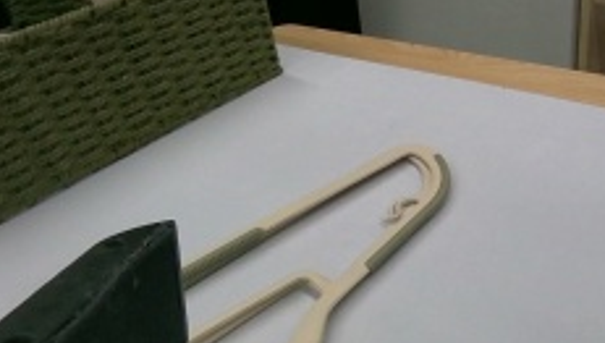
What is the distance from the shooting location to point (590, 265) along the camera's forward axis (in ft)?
0.924

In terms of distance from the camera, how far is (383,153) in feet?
1.361

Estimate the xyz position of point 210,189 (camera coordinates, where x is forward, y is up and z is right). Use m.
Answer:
(0.432, -0.014, -0.066)

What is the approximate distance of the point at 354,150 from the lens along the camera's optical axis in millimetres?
437

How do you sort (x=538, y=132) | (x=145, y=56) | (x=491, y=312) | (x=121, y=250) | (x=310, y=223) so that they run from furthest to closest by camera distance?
(x=145, y=56) > (x=538, y=132) > (x=310, y=223) > (x=491, y=312) > (x=121, y=250)

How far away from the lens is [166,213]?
418 millimetres

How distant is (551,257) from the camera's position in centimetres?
29.4

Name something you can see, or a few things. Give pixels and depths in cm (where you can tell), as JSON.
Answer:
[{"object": "table hanger", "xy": [344, 281]}, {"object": "basket", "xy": [48, 64], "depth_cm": 45.0}]

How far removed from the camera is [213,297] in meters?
0.331

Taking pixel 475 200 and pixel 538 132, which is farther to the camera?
pixel 538 132

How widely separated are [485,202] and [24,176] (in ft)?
1.113

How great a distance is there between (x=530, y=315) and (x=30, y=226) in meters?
0.359

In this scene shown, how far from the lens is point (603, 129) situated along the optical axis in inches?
15.13

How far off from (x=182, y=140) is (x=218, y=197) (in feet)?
0.372

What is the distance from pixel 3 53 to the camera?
43.0 cm

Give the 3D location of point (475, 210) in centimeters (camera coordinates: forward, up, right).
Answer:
(34.2, -2.4, 10.7)

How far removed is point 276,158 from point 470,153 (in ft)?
0.490

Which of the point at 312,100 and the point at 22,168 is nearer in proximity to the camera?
the point at 22,168
